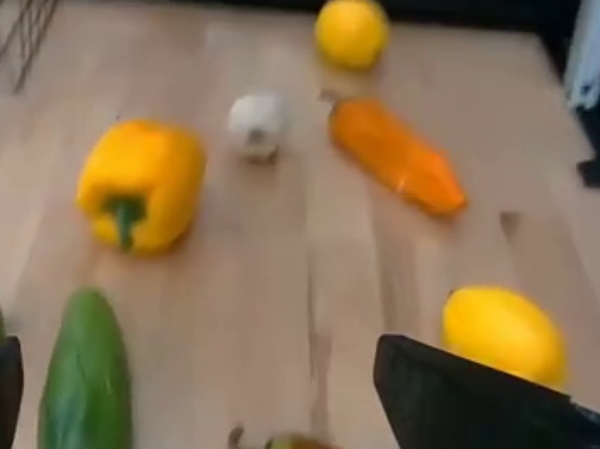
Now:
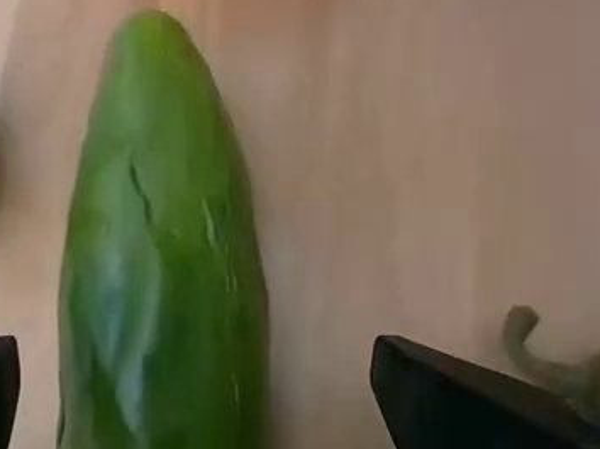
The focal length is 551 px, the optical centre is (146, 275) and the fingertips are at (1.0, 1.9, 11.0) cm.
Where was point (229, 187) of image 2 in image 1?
[118, 369]
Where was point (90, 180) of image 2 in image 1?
[59, 359]
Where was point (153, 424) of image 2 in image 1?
out of view
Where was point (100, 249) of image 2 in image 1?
[60, 390]
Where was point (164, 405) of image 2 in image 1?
out of view
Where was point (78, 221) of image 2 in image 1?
[51, 377]
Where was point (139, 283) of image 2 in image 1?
[76, 405]
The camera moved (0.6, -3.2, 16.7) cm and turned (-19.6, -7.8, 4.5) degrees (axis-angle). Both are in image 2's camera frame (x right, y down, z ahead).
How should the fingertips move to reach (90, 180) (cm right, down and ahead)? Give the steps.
Match in image 1: (59, 359)
Lens distortion: small
Without the rotation = (59, 359) rotated by (19.6, 7.8, -4.5) degrees = (134, 172)
Shift in x = 134 − 90 = 44 px
Pixels from centre = 134 − 146 = -12 px
Depth = (focal length × move right − pixels from centre × move ahead) / shift = (551 × 0.6 − (-12) × 16.7) / 44 = (330.6 − (-200.4)) / 44 = 531 / 44 = 12.1 cm
Right of the camera = (x − centre x) × depth / focal length = (90 − 146) × 12.1 / 551 = -1.2 cm
Down from the camera = (y − centre y) × depth / focal length = (180 − 275) × 12.1 / 551 = -2.1 cm
From the fingertips = (right, down, depth) − fingertips = (-1.2, -2.1, 12.1) − (1.0, 1.9, 11.0) = (-2.2, -4.0, 1.1) cm
Between the fingers? no
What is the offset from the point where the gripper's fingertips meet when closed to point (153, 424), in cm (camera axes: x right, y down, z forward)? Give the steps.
Match in image 1: out of view, so can't triangulate
Depth by eye ≈ 10.1 cm
Right of the camera = (x − centre x) × depth / focal length = (153 − 146) × 10.1 / 551 = 0.1 cm
Down from the camera = (y − centre y) × depth / focal length = (424 − 275) × 10.1 / 551 = 2.7 cm
From the fingertips = (right, down, depth) − fingertips = (0.1, 2.7, 10.1) − (1.0, 1.9, 11.0) = (-0.9, 0.8, -0.9) cm
Between the fingers? yes
